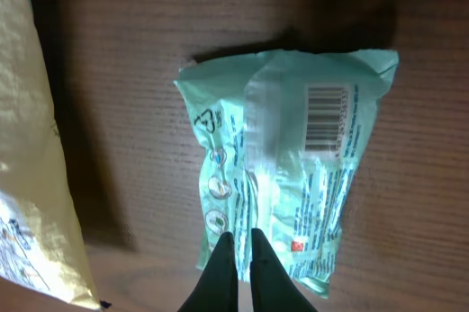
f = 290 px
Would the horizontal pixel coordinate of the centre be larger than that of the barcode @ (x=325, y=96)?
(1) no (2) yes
1

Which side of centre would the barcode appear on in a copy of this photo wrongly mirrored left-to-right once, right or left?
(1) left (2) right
1

